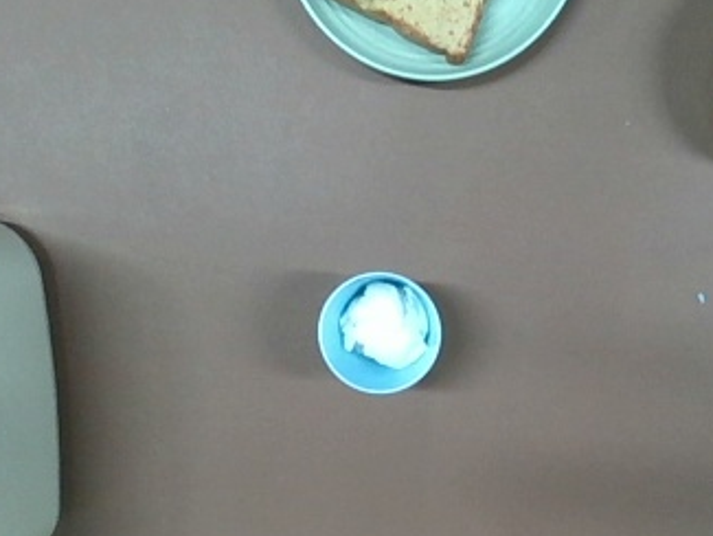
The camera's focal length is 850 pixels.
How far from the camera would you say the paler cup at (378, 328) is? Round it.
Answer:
Along the camera's viewing axis, the paler cup at (378, 328) is 58 centimeters out.
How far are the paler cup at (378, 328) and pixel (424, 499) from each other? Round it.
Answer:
The real-world distance between the paler cup at (378, 328) and pixel (424, 499) is approximately 14 centimeters.
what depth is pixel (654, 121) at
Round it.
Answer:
From where the picture was taken, pixel (654, 121) is about 59 centimeters away.
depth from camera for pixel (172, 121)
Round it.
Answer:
The camera is separated from pixel (172, 121) by 62 centimeters.
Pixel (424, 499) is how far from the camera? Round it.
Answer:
Pixel (424, 499) has a depth from the camera of 62 centimeters.
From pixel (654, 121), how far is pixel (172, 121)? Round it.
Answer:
In the real scene, pixel (654, 121) and pixel (172, 121) are separated by 34 centimeters, point to point.
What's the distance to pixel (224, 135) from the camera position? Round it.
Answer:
Pixel (224, 135) sits 62 centimeters from the camera.
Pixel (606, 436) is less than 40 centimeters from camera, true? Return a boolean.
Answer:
False
